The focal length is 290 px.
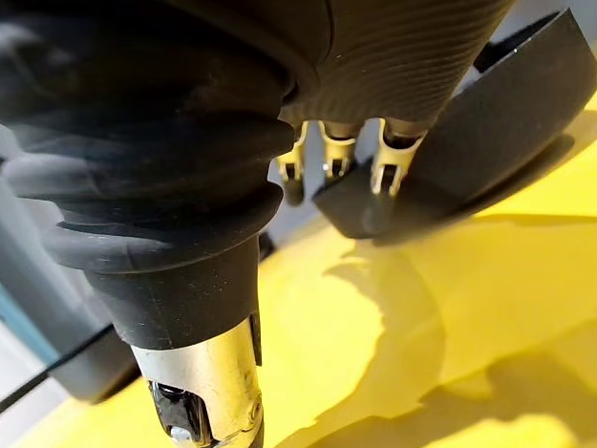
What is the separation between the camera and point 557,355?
6.4 centimetres

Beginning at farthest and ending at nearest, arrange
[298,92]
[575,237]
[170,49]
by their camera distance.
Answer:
[575,237]
[298,92]
[170,49]

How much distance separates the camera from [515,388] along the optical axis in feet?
0.21

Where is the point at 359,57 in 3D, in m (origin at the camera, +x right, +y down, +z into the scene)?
(0.014, -0.038, 0.068)

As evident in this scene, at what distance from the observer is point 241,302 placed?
7.0cm

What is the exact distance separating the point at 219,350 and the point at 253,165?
0.05 meters

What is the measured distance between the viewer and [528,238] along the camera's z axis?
104 mm

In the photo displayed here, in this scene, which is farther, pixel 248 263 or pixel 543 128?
pixel 543 128

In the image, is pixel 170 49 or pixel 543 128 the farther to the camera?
pixel 543 128

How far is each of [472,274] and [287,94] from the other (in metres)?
0.09

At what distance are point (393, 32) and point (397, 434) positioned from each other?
0.310 feet

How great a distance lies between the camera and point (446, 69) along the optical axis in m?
0.07

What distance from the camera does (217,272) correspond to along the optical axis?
0.207ft

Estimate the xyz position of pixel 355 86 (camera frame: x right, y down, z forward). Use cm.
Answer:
(1.5, -3.7, 7.9)

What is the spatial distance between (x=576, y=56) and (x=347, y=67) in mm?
119

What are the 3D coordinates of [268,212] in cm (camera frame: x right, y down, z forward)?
(-0.7, -0.3, 6.6)

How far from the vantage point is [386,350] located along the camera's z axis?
3.87 inches

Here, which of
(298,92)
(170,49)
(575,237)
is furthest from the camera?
(575,237)

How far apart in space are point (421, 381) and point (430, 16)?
88mm

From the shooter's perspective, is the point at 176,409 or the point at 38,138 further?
the point at 176,409

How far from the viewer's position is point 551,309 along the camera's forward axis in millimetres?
76

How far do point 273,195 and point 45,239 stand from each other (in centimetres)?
4.9

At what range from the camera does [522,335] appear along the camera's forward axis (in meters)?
0.07
